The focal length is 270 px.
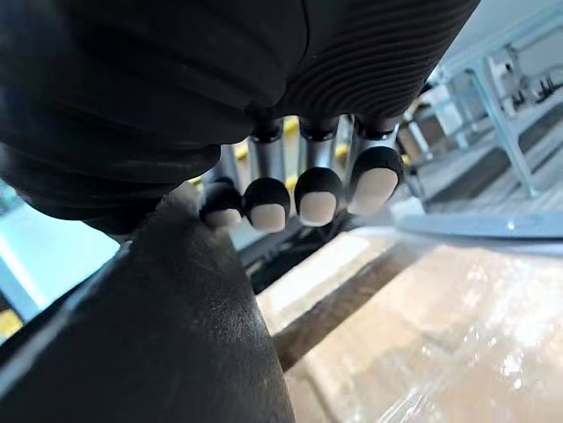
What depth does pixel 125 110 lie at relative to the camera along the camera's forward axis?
48 millimetres

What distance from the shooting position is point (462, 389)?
0.123 metres

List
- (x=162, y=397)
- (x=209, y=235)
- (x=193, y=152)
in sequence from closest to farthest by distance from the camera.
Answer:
(x=162, y=397) → (x=193, y=152) → (x=209, y=235)

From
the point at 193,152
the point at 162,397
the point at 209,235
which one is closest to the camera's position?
the point at 162,397

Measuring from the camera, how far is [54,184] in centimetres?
6.1

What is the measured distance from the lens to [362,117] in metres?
0.097

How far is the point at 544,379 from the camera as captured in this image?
0.349ft

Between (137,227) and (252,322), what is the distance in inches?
1.80

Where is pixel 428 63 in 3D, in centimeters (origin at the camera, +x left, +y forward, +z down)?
(-4.2, 7.2, -4.3)

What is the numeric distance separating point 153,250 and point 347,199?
8.1cm

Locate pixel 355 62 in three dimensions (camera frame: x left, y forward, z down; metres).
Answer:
(-0.021, 0.069, -0.041)

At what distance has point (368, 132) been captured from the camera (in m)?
0.104

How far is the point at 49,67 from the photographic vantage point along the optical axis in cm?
4.1

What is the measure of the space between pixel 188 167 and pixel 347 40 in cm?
4.9

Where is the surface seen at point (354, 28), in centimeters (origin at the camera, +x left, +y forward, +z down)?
(-1.8, 6.0, -4.3)

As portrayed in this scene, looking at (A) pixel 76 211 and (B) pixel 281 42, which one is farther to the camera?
(A) pixel 76 211

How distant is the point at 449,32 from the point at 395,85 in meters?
0.017

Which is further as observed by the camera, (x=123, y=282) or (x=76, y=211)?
(x=76, y=211)

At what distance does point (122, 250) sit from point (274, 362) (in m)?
0.061

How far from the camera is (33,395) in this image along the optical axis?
34 millimetres

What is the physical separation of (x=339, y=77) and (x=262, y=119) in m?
0.034

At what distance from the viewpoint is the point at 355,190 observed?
4.30 inches
